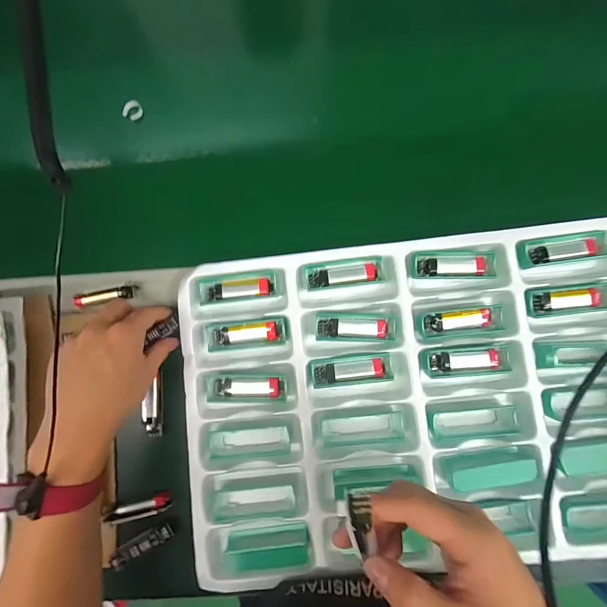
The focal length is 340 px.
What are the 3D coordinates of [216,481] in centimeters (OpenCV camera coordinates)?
(-9.1, 18.5, 35.6)

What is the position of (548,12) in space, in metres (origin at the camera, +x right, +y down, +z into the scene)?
(0.473, -0.561, 0.659)

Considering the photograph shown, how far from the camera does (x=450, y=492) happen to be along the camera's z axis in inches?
13.20

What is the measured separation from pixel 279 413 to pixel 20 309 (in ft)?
0.93

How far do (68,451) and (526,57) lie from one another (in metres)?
0.99

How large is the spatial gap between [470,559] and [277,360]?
0.21 m

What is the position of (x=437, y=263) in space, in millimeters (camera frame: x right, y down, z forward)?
(138, -41, 351)

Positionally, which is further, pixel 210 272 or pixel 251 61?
pixel 251 61

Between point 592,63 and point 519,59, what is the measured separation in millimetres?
157

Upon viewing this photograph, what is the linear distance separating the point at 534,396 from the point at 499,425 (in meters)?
0.04

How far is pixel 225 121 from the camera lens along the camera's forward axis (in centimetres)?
102.8

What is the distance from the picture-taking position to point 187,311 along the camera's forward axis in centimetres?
35.1

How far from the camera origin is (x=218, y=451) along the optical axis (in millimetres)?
342

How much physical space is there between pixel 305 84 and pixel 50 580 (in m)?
1.14

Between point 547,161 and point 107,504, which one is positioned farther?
point 547,161

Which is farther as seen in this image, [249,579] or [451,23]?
[451,23]

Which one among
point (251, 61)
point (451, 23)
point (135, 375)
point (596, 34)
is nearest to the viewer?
point (135, 375)

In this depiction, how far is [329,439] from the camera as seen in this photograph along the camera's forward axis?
0.35m

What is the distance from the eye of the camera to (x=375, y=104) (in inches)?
38.22

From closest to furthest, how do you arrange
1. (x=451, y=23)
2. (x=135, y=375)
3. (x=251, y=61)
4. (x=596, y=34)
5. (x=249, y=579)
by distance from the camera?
(x=135, y=375), (x=249, y=579), (x=596, y=34), (x=451, y=23), (x=251, y=61)

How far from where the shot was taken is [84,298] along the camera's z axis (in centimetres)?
36.2

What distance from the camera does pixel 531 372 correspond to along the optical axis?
0.33 meters

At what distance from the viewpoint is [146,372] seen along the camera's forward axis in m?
0.30
